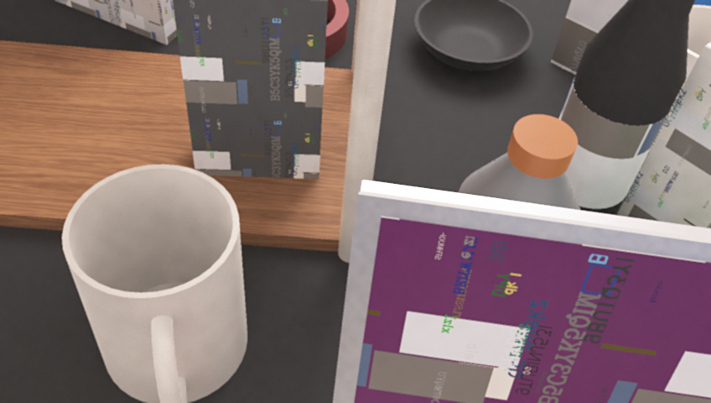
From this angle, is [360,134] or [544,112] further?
[544,112]

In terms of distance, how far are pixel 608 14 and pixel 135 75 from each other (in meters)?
0.38

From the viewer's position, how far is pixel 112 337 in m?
0.38

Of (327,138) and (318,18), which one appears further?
(327,138)

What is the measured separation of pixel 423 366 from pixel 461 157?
0.30 m

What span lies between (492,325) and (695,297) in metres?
0.07

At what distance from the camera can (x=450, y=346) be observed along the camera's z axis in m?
0.29

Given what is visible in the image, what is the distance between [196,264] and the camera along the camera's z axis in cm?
46.0

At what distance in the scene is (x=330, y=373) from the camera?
0.45 meters

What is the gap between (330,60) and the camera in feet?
2.11

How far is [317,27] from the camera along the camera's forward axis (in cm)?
43.3

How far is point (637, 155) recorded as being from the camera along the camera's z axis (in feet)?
1.51

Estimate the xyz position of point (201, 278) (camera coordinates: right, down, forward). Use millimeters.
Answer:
(-73, 36, 352)

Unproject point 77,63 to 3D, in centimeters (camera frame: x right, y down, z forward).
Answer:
(-22.3, -11.1, 59.6)

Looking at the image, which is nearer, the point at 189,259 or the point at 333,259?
the point at 189,259

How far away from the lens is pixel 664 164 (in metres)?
0.48

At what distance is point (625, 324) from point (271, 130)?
0.935 ft
